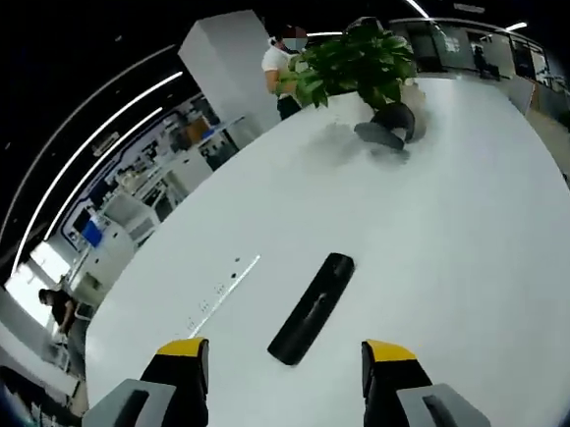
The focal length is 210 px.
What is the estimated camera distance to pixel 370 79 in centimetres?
37.1

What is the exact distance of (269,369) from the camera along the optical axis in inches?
7.53

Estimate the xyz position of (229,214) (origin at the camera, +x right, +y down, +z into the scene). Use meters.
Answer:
(-0.137, 0.001, 0.501)

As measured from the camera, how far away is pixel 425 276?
0.193m

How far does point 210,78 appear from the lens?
93.27 inches

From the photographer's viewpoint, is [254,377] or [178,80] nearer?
[254,377]

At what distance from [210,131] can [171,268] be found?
2561mm

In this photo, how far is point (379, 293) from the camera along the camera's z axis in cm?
20.8

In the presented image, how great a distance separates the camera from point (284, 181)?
499mm

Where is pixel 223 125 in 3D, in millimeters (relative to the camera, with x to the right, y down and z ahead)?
(-824, -1215, 2558)

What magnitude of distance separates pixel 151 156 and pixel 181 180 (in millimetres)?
2408

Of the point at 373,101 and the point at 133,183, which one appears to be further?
the point at 133,183

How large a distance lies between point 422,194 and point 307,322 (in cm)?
26.0

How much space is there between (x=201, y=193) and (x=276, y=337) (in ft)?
2.080

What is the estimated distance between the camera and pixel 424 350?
0.445ft

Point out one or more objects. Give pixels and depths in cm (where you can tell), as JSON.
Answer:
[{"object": "person", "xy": [279, 72]}, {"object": "white table", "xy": [454, 249], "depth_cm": 19.4}, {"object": "black remote control", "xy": [312, 308], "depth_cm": 22.4}, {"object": "dark headset", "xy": [387, 128]}, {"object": "green potted plant", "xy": [355, 63]}]

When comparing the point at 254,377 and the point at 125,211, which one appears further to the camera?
the point at 125,211

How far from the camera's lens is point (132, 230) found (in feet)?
4.814
